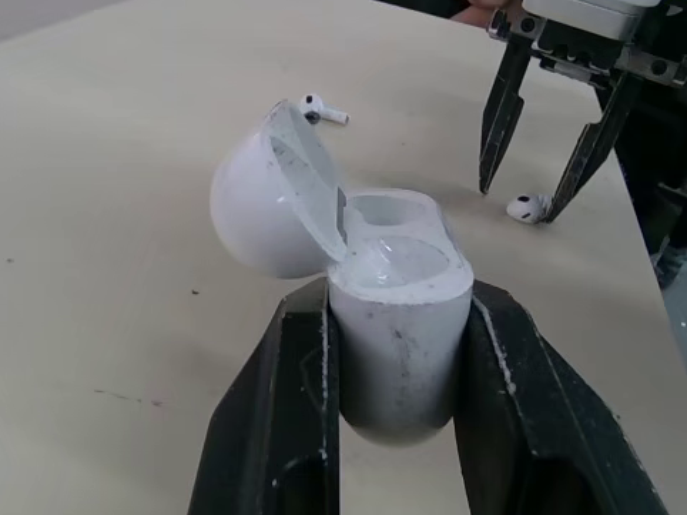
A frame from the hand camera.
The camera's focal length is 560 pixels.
Give me the depth of the lid located at <264, 197>. Give it in millimetres. A rough figure will do. Write numbers in words.
sixty-seven millimetres
Between pixel <629, 314> and pixel <275, 260>, which is at greater depth?
pixel <629, 314>
Now find how far pixel <254, 170> is from the lid located at <264, 197>. Give it in millimetres. A rough figure will do. Write numbers in words.
four millimetres
Could you tell me how far apart pixel <481, 502> and pixel <311, 408> really are, in millimetres? A rough figure will do. Write numbers in words.
twenty-six millimetres
